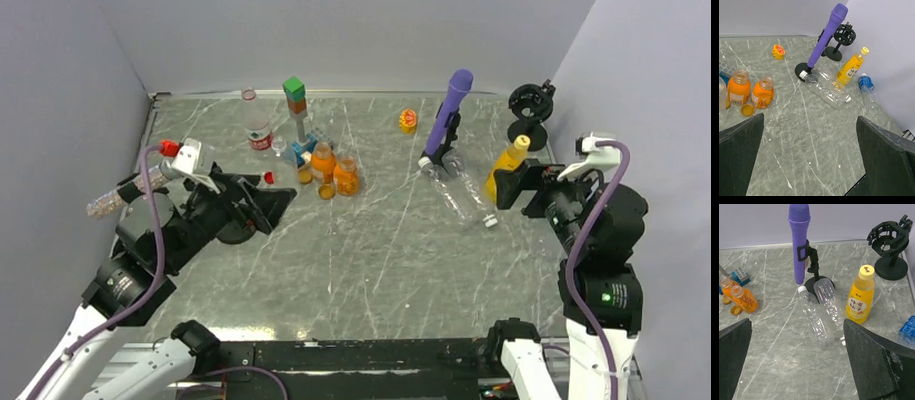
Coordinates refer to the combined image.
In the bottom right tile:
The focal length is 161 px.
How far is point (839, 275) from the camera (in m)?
0.607
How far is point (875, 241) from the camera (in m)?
0.486
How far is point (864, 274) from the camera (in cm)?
33.2
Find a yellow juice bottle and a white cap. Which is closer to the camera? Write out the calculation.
Yellow juice bottle: at (859, 300), depth ~ 38.6 cm
White cap: at (802, 289), depth ~ 54.8 cm
Depths: 38.6 < 54.8
Closer to the camera: yellow juice bottle
